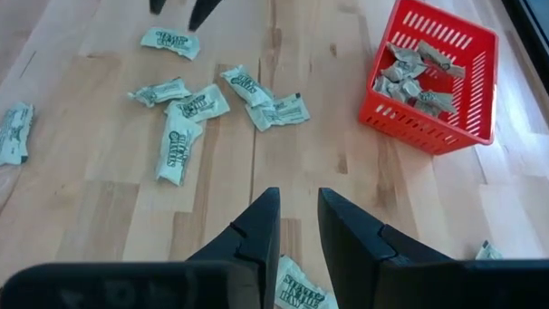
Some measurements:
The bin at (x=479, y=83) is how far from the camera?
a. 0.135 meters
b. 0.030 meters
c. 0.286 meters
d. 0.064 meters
c.
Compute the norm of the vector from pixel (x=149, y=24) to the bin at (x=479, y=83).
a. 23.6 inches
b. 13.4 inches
b.
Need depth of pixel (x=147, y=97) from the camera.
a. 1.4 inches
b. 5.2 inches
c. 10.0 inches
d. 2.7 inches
c.
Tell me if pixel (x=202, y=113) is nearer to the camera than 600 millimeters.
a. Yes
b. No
a.
